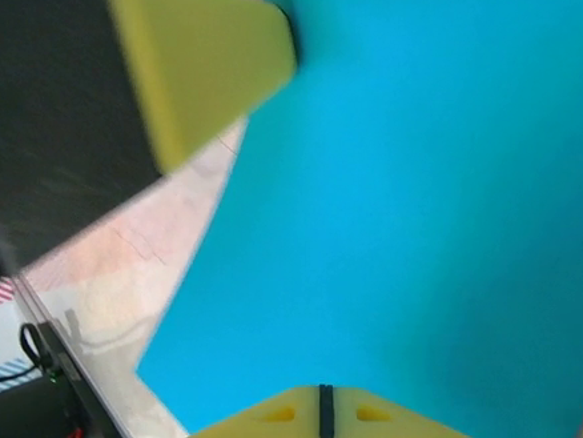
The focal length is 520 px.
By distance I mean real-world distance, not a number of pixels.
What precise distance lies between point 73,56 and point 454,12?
61 millimetres

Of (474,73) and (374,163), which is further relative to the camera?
(374,163)

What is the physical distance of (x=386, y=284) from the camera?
10.8 centimetres

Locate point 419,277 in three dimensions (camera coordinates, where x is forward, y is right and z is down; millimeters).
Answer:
(99, 25, 11)

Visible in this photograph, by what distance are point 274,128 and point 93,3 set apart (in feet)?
0.177

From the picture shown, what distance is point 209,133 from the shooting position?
0.097 metres

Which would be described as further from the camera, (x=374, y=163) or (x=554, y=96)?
(x=374, y=163)

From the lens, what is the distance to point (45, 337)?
0.486 meters

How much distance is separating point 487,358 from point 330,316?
0.044 metres

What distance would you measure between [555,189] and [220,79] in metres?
0.061

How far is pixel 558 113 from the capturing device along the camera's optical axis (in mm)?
71

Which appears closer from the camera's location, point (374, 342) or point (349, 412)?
point (349, 412)

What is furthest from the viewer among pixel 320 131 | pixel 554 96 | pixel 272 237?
pixel 272 237

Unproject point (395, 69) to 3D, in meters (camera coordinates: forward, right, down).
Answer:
(0.094, 0.019, -0.027)

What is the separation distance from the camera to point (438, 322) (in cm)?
9.8

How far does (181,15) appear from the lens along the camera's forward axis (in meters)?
0.089

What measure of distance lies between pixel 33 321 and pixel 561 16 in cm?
63.0

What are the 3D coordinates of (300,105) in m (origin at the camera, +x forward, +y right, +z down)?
(0.118, 0.002, -0.025)

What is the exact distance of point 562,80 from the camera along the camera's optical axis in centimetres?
7.0

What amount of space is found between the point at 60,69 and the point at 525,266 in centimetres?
8.0

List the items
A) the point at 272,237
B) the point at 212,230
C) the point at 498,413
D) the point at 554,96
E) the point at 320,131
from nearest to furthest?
the point at 554,96 < the point at 498,413 < the point at 320,131 < the point at 272,237 < the point at 212,230

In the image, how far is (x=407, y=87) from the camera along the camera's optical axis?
92mm

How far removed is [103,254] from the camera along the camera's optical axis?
0.289m
